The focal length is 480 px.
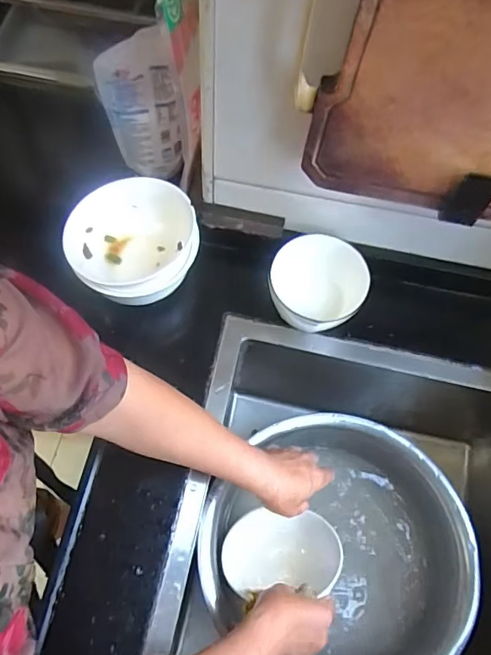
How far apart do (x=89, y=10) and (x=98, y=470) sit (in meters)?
0.70

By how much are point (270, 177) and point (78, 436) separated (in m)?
0.95

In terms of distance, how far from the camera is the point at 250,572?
0.62 metres

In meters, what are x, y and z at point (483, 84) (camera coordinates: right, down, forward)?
(0.167, -0.170, 0.374)

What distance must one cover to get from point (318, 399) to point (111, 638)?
17.50 inches

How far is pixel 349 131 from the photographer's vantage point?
41.9 cm

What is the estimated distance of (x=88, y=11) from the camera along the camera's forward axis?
775 mm

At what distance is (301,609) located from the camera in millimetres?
491

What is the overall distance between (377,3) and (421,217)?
25.9cm

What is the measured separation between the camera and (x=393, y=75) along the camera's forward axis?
1.239ft

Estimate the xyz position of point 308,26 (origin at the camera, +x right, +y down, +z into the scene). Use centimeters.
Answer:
(4.3, -21.2, 36.7)

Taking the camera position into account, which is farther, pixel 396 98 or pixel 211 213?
pixel 211 213

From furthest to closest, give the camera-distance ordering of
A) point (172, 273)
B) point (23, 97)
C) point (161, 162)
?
point (23, 97) → point (161, 162) → point (172, 273)

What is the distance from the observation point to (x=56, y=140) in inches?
34.67

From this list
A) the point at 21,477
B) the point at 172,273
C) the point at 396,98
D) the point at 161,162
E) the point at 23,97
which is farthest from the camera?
the point at 23,97

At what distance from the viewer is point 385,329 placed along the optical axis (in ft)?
2.35

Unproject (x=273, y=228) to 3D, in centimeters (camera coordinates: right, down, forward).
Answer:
(3.1, -11.7, 60.4)

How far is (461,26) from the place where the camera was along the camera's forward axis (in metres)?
0.34

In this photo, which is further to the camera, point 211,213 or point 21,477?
point 211,213

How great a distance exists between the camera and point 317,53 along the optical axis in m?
0.38

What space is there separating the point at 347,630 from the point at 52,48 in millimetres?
984

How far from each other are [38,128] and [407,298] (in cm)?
69.2

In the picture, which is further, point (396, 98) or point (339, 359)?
point (339, 359)
